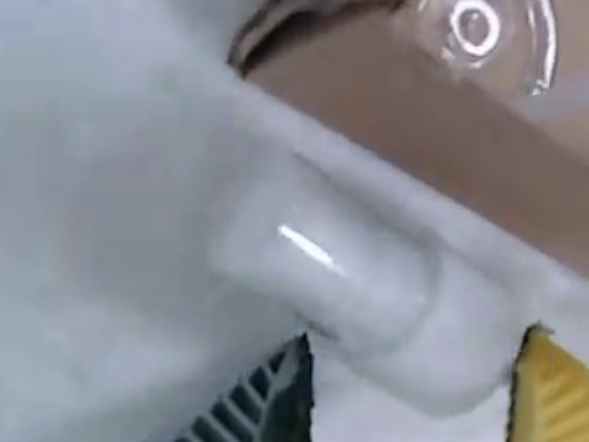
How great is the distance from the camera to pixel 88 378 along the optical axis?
122mm

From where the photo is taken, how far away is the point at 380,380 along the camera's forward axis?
0.132m

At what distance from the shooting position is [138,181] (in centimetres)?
12.5

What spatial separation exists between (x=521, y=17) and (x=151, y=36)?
0.065 m

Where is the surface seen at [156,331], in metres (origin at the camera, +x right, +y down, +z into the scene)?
(-0.021, 0.017, 0.125)

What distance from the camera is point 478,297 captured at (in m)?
0.133

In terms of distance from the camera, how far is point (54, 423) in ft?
0.397

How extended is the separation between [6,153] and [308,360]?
54 mm

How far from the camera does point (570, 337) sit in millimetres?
147

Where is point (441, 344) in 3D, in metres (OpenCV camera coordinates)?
(0.024, 0.020, 0.129)

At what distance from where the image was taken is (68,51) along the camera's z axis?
0.123m

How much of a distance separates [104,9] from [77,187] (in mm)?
27

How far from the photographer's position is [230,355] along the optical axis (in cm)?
12.8

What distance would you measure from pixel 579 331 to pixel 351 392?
47mm

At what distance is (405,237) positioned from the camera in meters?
0.132

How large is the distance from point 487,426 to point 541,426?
37mm

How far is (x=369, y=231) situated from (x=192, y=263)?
2.8cm

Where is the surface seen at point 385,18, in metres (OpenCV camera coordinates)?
(0.009, -0.020, 0.081)
